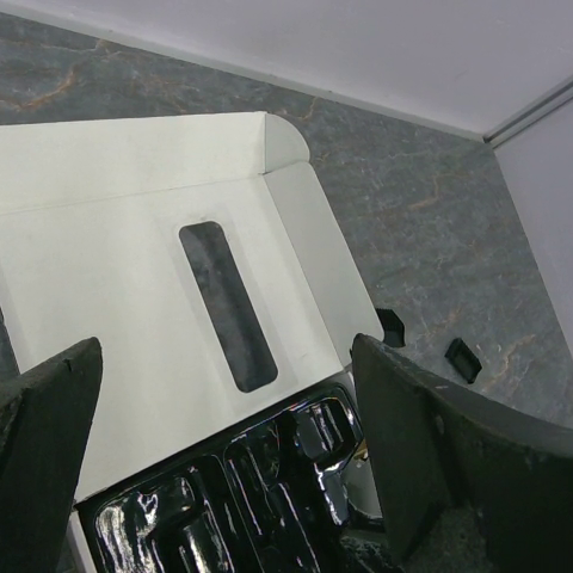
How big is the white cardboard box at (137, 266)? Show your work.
Actual size ~ 28.1 cm
Edges: (5, 321), (321, 191)
Size in pixels = sqrt((321 - 5)**2 + (321 - 191)**2) = 342 px
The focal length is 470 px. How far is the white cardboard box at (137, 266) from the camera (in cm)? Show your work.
Depth = focal length * actual size / size in pixels = 470 * 28.1 / 342 = 38.6 cm
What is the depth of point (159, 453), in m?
0.339
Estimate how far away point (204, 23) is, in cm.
56.4
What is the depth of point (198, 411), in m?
0.361
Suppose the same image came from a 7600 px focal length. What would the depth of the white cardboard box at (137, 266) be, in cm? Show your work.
Depth = focal length * actual size / size in pixels = 7600 * 28.1 / 342 = 624.4 cm
